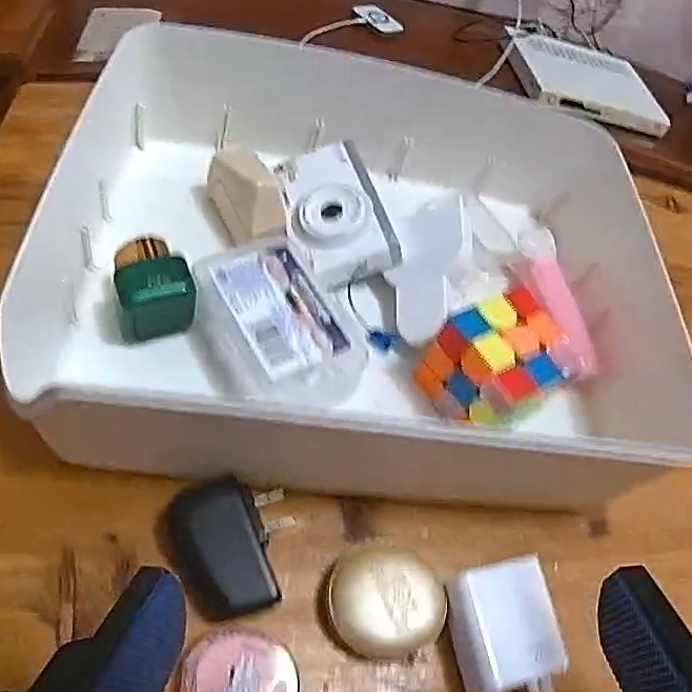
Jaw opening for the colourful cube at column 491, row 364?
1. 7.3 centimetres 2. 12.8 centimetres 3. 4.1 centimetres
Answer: 1
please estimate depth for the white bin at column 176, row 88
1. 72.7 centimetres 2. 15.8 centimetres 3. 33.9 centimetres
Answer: 3
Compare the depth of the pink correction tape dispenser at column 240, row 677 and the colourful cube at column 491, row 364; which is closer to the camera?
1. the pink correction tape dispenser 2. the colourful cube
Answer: 1
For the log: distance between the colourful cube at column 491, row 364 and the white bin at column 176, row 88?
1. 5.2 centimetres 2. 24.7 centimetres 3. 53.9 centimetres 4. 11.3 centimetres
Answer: 2
